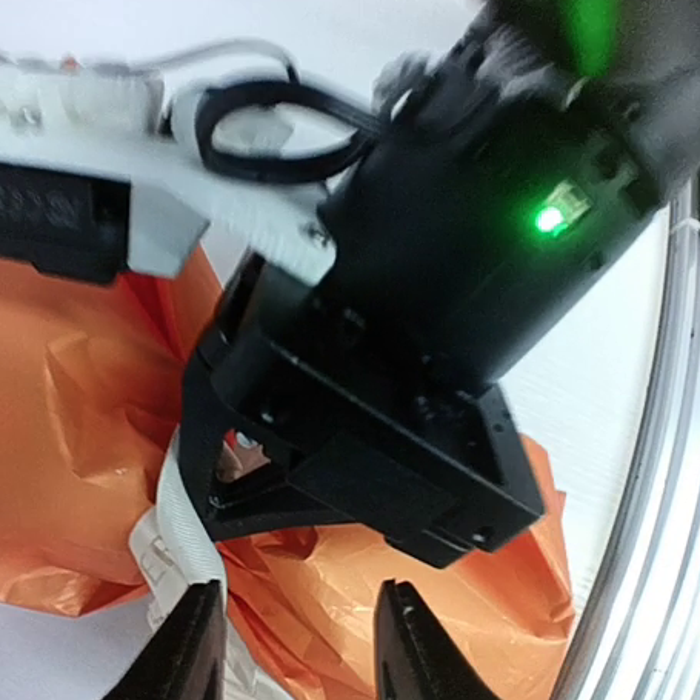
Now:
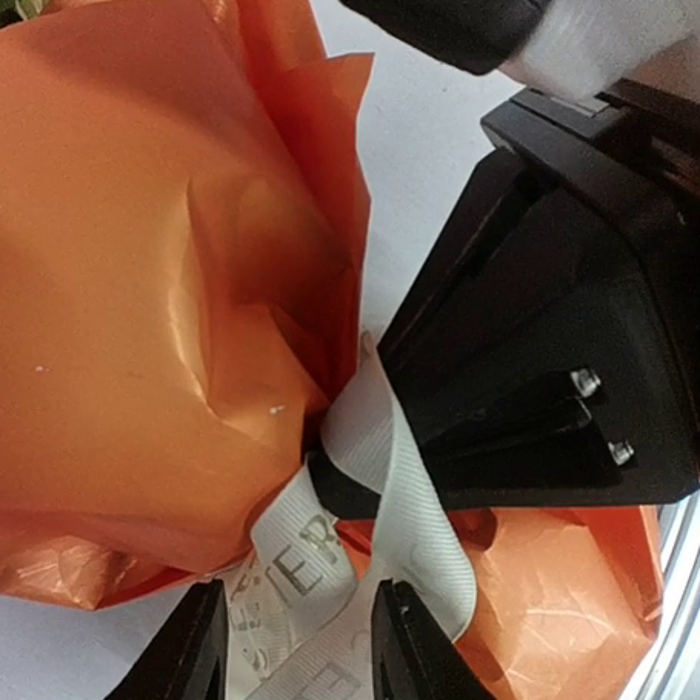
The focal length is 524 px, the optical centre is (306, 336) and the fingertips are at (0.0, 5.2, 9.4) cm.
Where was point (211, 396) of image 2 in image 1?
[76, 466]
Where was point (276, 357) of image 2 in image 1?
[126, 438]
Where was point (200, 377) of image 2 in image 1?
[68, 456]
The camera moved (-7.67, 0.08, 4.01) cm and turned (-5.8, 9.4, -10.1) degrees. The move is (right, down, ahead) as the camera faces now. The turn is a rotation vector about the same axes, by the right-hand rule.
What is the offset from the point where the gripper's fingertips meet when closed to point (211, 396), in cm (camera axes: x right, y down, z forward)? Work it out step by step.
In image 1: (76, 466)
Lens distortion: too large to triangulate
Depth by eye ~ 8.4 cm
Right of the camera = (x - centre x) * depth / focal length = (211 - 306) * 8.4 / 524 = -1.5 cm
Down from the camera = (y - centre y) * depth / focal length = (396 - 336) * 8.4 / 524 = 1.0 cm
From the fingertips = (right, down, depth) - fingertips = (-1.5, 1.0, 8.4) - (0.0, 5.2, 9.4) = (-1.5, -4.2, -1.0) cm
Between the fingers? no
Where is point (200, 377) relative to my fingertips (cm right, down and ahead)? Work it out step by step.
In image 1: (68, 456)
Lens distortion: too large to triangulate
Depth by eye ~ 8.3 cm
Right of the camera = (x - centre x) * depth / focal length = (200 - 306) * 8.3 / 524 = -1.7 cm
Down from the camera = (y - centre y) * depth / focal length = (377 - 336) * 8.3 / 524 = 0.6 cm
From the fingertips = (right, down, depth) - fingertips = (-1.7, 0.6, 8.3) - (0.0, 5.2, 9.4) = (-1.7, -4.6, -1.1) cm
Between the fingers? no
